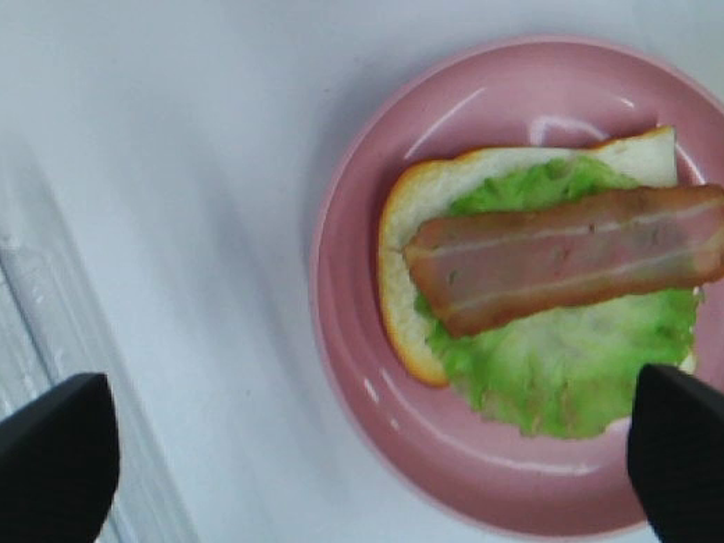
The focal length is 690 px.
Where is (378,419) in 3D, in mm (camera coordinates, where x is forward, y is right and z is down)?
(283, 7, 60)

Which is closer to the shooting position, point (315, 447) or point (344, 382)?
point (344, 382)

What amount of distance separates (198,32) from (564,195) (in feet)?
0.540

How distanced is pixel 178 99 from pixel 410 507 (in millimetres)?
200

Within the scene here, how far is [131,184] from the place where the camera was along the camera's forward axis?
28.2cm

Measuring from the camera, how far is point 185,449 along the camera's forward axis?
0.292m

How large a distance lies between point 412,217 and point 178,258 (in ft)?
0.323

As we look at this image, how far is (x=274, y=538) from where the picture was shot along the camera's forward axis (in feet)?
0.983

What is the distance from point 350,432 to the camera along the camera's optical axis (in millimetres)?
301

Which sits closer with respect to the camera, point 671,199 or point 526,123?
point 671,199

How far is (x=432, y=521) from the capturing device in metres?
0.308

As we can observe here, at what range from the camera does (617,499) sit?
299mm

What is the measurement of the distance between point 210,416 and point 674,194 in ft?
0.693

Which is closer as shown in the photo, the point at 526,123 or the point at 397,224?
the point at 397,224

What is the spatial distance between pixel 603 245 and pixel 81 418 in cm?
22.2

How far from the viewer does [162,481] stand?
0.292 meters

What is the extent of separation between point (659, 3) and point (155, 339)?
0.269 meters

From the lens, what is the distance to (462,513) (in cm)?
28.0

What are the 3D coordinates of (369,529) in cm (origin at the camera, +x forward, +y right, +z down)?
(30.5, 0.3, 11.1)

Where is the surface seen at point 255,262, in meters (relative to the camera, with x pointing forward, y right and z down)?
(0.291, -0.045, -0.004)

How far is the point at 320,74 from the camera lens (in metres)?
0.289
